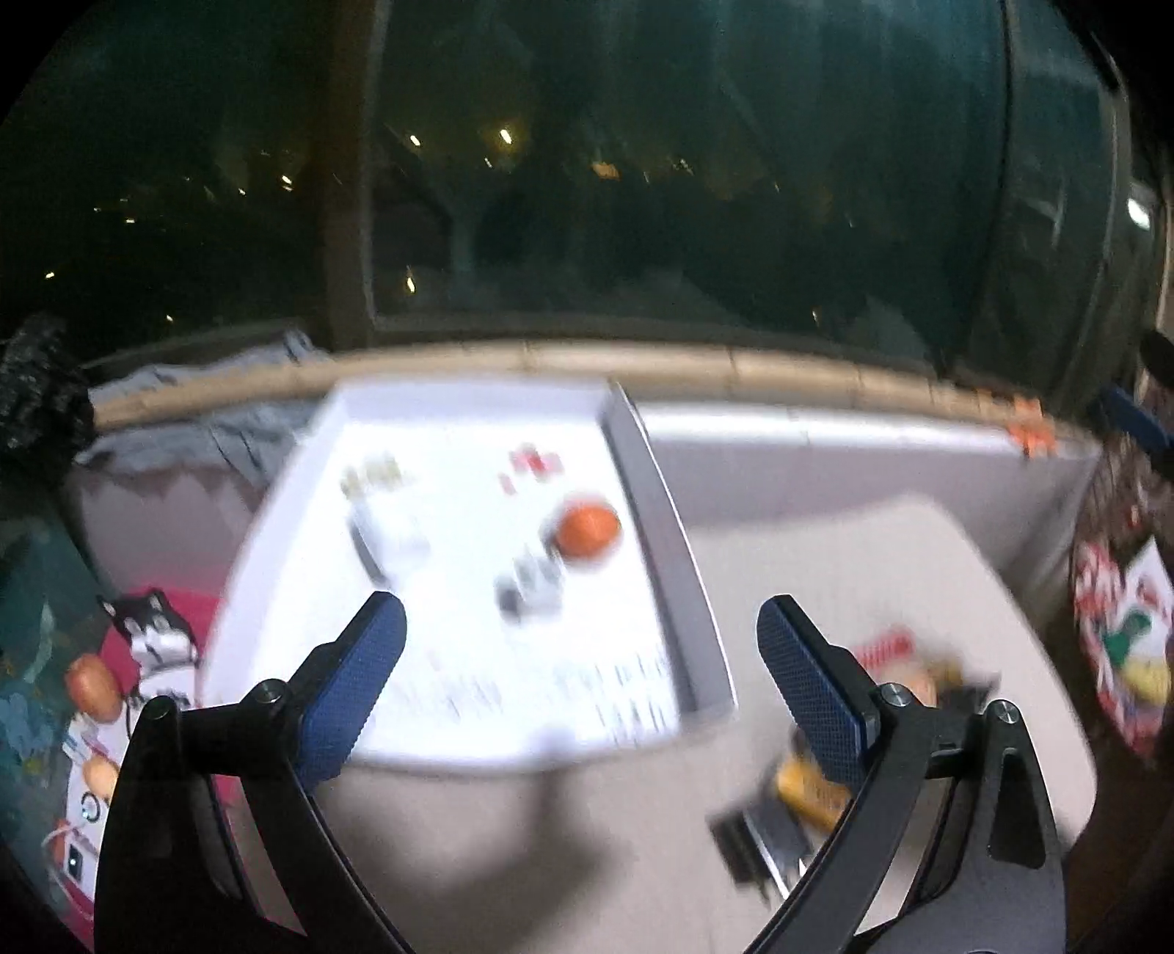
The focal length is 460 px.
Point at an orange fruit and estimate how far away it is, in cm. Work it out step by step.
Location: (588, 529)
Edge pixels: (564, 513), (609, 551)
Size in the image = sqrt((609 - 564)^2 + (551 - 513)^2) = 59 px
Actual size ≈ 3.5 cm
Depth = focal length * actual size / size in the image = 460 * 3.5 / 59 = 27.3 cm
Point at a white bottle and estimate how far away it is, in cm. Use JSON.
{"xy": [386, 533], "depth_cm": 23.8}
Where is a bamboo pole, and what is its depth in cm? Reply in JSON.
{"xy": [661, 364], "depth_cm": 42.3}
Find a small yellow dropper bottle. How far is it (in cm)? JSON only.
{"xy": [390, 470], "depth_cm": 31.2}
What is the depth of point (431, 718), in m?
0.193
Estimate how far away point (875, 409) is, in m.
0.504
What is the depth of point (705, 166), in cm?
37.3
